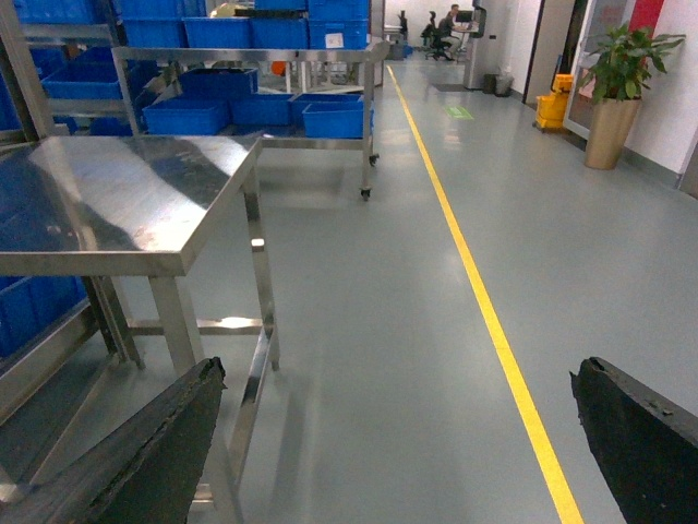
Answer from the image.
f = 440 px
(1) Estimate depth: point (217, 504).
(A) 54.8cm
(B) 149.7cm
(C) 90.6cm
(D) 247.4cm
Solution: (C)
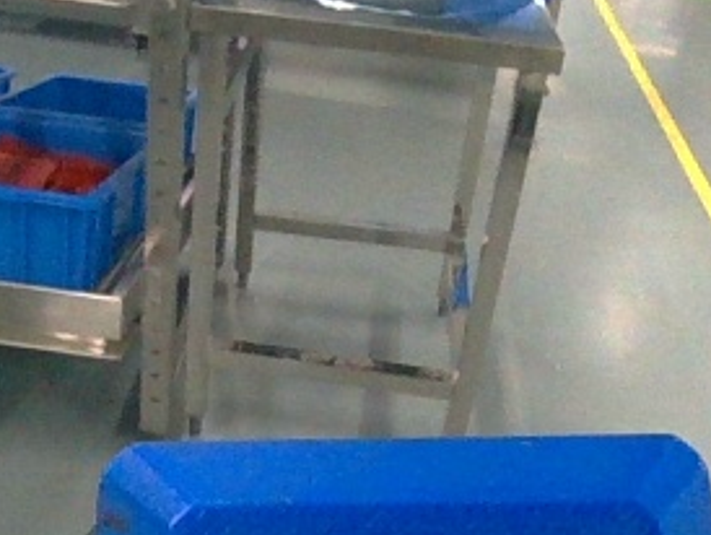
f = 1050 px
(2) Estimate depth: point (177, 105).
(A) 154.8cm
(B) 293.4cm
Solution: (A)
